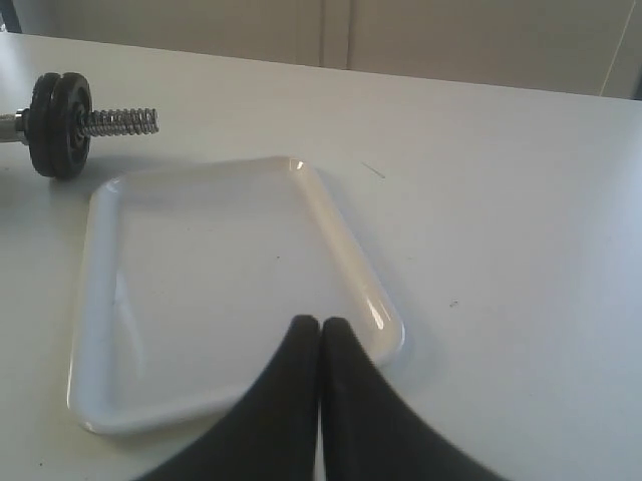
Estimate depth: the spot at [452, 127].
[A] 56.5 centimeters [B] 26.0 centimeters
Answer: A
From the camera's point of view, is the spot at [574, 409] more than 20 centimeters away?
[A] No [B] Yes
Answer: B
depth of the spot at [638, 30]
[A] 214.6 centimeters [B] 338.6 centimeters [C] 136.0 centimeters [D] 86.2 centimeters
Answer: D
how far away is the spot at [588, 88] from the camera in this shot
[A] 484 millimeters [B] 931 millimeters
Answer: B
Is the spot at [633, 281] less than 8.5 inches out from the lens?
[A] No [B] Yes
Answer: A
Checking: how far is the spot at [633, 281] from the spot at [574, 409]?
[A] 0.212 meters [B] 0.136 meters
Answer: B
